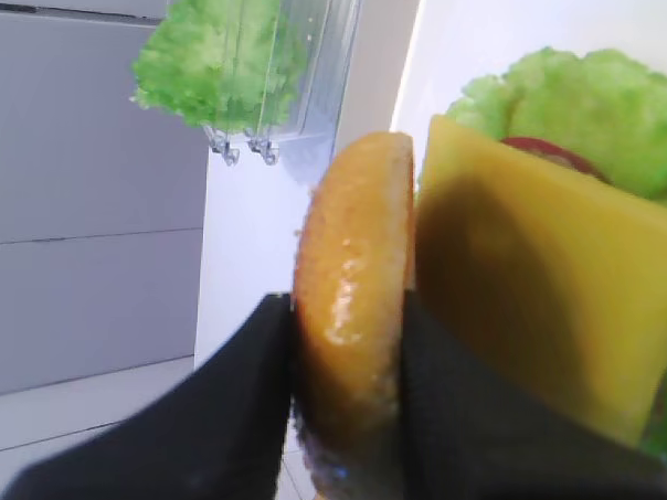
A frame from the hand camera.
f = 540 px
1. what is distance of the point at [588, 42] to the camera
16.3 centimetres
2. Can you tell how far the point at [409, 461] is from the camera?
9.8 centimetres
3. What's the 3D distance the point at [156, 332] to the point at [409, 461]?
110.2 centimetres
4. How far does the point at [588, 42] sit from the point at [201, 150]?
79.2 centimetres
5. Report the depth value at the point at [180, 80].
30.4 centimetres
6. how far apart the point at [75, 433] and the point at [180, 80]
100.0 centimetres
